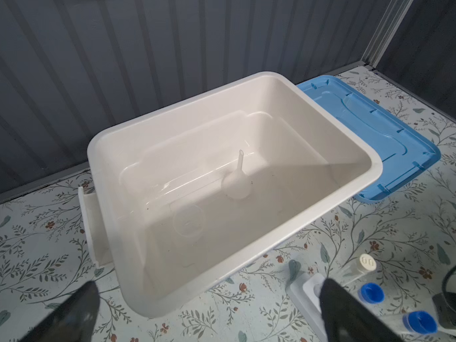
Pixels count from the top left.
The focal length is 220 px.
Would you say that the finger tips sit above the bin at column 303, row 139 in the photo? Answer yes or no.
No.
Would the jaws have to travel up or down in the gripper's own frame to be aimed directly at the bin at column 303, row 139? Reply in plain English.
Shift down.
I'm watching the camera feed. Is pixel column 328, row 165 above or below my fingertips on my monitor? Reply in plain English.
In the photo, pixel column 328, row 165 is above the fingertips.
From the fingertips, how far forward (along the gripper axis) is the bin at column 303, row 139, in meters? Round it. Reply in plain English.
Around 0.28 meters to go.
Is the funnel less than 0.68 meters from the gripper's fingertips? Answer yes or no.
yes
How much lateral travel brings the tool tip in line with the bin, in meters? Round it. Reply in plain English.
Just about 0.16 meters right.
